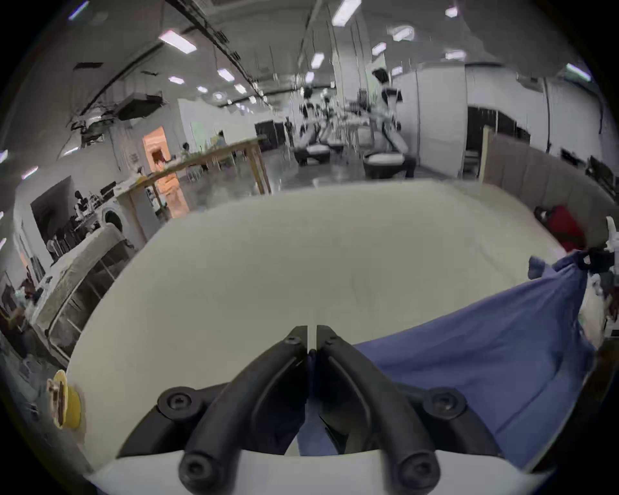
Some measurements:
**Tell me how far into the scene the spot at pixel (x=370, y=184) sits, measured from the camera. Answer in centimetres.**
85.2 cm

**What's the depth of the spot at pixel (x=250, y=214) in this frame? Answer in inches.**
28.0 in

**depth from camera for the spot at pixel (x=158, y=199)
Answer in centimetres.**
190.8 cm

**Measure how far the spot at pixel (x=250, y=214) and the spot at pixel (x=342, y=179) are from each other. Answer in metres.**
2.075 m

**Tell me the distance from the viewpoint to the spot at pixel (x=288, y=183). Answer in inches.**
105.5 in

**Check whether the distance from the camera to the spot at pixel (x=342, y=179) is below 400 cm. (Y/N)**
Y

